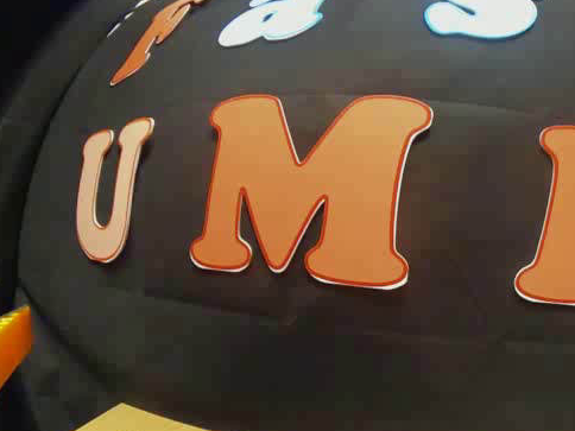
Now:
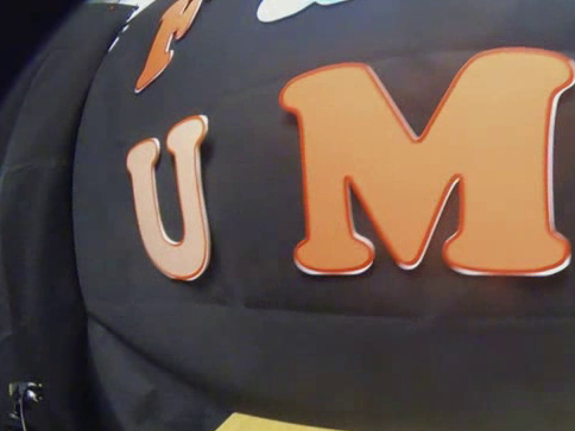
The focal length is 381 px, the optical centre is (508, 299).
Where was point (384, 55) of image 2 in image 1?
[294, 90]
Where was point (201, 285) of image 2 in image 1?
[112, 268]
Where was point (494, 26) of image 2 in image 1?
[383, 74]
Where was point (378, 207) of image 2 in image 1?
[260, 216]
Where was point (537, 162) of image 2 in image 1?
[389, 190]
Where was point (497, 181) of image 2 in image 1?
[354, 203]
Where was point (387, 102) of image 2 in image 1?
[285, 130]
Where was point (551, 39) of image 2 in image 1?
[424, 88]
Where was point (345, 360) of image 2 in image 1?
[216, 355]
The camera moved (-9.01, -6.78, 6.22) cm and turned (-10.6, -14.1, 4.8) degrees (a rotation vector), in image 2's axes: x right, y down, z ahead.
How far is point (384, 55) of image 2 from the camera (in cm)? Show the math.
Same point in image 1: (294, 90)
Lens distortion: too large to triangulate
Depth ≈ 32.7 cm
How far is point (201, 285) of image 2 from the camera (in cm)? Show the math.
Same point in image 1: (112, 268)
Lens distortion: too large to triangulate
Depth ≈ 47.4 cm
